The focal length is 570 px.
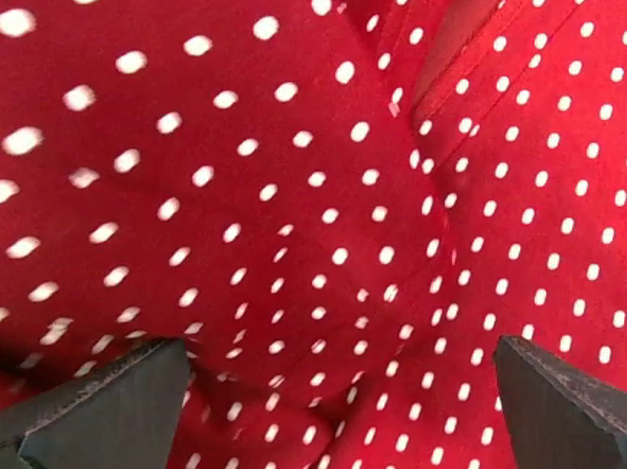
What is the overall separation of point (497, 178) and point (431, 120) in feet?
0.091

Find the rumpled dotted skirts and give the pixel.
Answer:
(330, 146)

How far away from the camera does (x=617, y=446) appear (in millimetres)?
74

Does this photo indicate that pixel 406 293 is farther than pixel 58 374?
Yes

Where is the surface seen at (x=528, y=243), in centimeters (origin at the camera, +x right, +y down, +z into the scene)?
(6.8, 0.3, 17.3)

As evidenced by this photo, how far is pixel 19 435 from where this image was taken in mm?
84

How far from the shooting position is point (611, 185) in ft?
0.559

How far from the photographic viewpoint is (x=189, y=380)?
6.47 inches

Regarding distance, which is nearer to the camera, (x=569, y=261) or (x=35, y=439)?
(x=35, y=439)

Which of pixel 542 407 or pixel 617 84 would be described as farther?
pixel 617 84

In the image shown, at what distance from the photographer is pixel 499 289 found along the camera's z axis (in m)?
0.173

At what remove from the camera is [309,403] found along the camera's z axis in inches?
6.93

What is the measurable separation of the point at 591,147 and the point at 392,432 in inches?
4.32

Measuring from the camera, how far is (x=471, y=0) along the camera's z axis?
0.171 m

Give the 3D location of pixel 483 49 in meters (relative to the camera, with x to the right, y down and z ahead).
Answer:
(0.053, -0.057, 0.175)

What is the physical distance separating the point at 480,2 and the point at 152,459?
15.5 centimetres

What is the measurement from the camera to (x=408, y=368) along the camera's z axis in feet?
0.580
